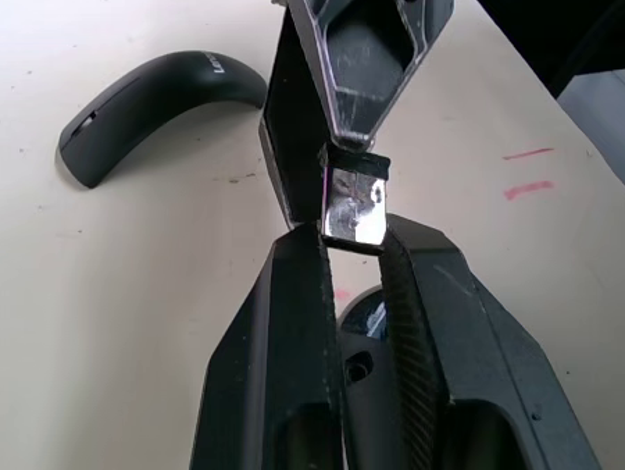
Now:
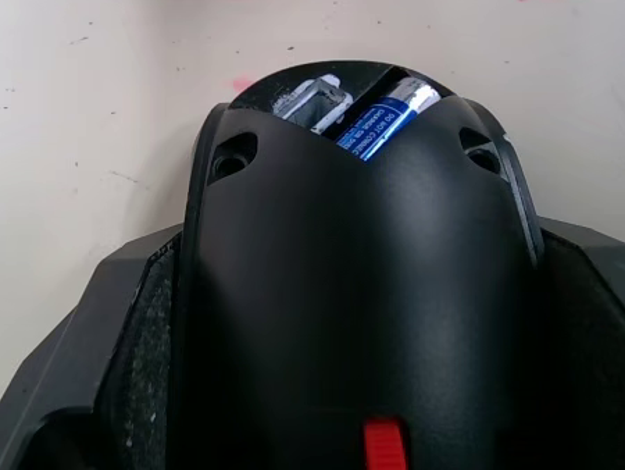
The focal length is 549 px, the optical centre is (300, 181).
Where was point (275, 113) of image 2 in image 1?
[372, 324]
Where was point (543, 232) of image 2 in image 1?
on the gripper
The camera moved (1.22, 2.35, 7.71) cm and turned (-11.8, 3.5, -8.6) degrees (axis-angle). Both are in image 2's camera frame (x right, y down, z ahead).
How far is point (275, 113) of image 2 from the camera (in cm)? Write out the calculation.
Match in image 1: (372, 324)
Lens distortion: small
Without the rotation = (372, 324) rotated by (11.8, -3.5, 8.6) degrees = (323, 214)
Shift in y = 214 - 113 = 101 px
Pixels from centre = 214 - 181 = 33 px
Depth = (focal length × move down - pixels from centre × move ahead) / shift = (549 × 2.35 - 33 × 7.71) / 101 = (1290.15 - 254.43) / 101 = 1035.72 / 101 = 10.3 cm
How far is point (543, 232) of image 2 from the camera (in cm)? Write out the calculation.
Match in image 1: it moves with the camera, so can't triangulate
Estimated depth ≈ 9.1 cm
